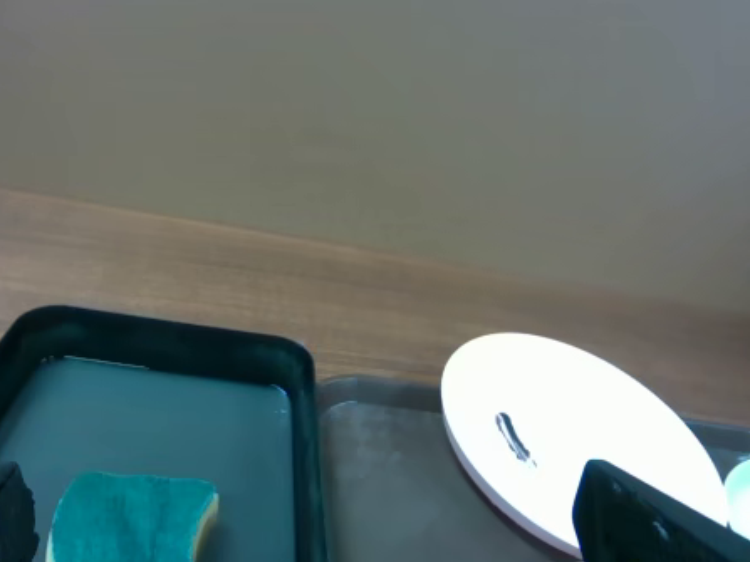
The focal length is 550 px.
left or right of the jaws: the black tray at (108, 391)
Answer in JSON.
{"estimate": "left"}

Distance, please: fingertips to the sponge. (Unit: millimetres) Answer in JSON.
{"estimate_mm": 174}

How deep is the smeared plate at (547, 411) relative to the fingertips, in the gripper's pointing direction in millimetres? Answer in JSON.
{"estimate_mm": 249}

Which way is the smeared plate at (547, 411) from the fingertips, left or right, and how far in millimetres? Answer in JSON. Count right as positive.
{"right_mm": 179}

Suppose you drive the end effector forward by 100 millimetres. Would you still come up short of the black tray at (108, 391)? Answer in JSON.
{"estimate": true}

